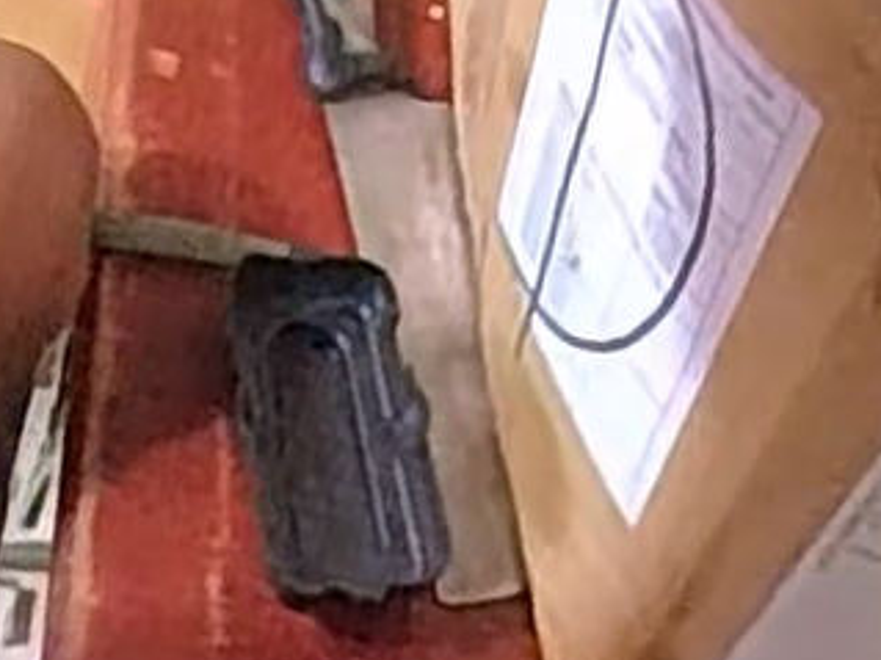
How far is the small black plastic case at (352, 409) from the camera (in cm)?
58.6
